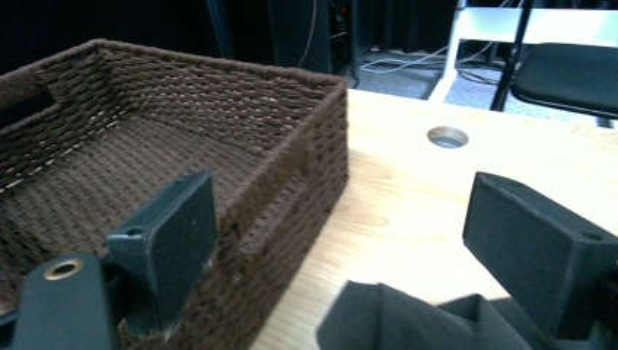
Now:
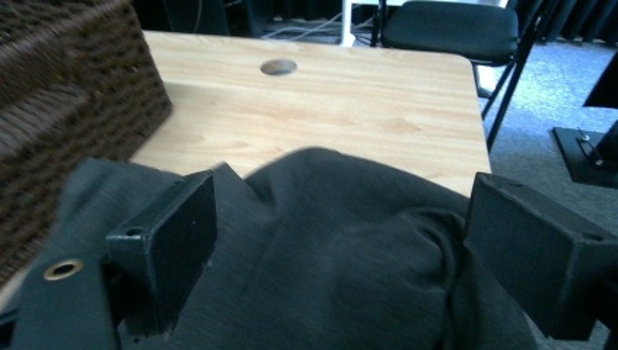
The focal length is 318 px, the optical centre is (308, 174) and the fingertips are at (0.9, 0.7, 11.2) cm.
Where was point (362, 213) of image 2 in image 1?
out of view
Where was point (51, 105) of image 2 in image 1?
[284, 197]
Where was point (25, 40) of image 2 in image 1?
[285, 141]
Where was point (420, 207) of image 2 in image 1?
out of view
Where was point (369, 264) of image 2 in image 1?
out of view
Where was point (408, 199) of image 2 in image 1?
out of view
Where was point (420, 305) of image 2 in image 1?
out of view
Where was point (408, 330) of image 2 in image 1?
out of view
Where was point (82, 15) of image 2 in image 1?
[318, 106]
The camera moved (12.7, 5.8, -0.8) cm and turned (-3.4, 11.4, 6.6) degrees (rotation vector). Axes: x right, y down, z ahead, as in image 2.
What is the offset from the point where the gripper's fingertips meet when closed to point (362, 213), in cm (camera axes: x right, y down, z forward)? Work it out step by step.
Match in image 1: out of view, so can't triangulate
Depth ≈ 17.5 cm
Right of the camera = (x − centre x) × depth ÷ focal length = (362 − 308) × 17.5 ÷ 318 = 3.0 cm
Down from the camera = (y − centre y) × depth ÷ focal length = (213 − 174) × 17.5 ÷ 318 = 2.1 cm
From the fingertips = (right, down, depth) − fingertips = (3.0, 2.1, 17.5) − (0.9, 0.7, 11.2) = (2.1, 1.4, 6.3) cm
Between the fingers? no
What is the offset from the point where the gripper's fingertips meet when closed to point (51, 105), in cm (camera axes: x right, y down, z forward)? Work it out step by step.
Match in image 1: (284, 197)
Lens distortion: small
Corrected for the turn = (284, 197) rotated by (3.4, -11.4, -6.6) degrees = (221, 185)
Parallax in x = 221 − 51 = 170 px
Pixels from centre = 221 − 308 = -87 px
Depth = (focal length × move right − pixels from centre × move ahead) ÷ parallax = (318 × 12.7 − (-87) × (-0.8)) ÷ 170 = (4038.6 − 69.6) ÷ 170 = 3969 ÷ 170 = 23.3 cm
Right of the camera ≈ -19.0 cm
Down from the camera ≈ -5.1 cm
From the fingertips = (right, down, depth) − fingertips = (-19.0, -5.1, 23.3) − (0.9, 0.7, 11.2) = (-19.9, -5.8, 12.1) cm
Between the fingers? no
